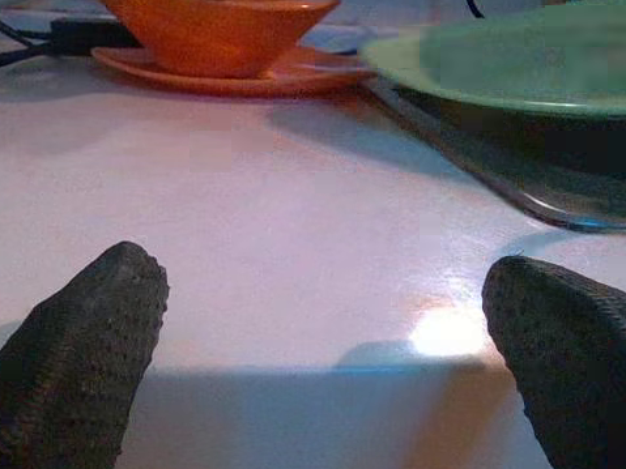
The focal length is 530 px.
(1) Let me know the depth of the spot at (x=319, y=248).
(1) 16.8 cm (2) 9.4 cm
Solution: 1
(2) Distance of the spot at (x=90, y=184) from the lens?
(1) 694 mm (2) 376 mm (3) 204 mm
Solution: 3
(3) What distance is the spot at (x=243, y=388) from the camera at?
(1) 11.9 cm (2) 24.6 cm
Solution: 1
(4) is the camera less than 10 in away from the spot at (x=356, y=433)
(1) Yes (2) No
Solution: 1
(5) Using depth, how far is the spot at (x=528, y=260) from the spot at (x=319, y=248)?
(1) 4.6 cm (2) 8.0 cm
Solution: 2
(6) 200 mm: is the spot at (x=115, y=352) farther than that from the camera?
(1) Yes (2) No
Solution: 2
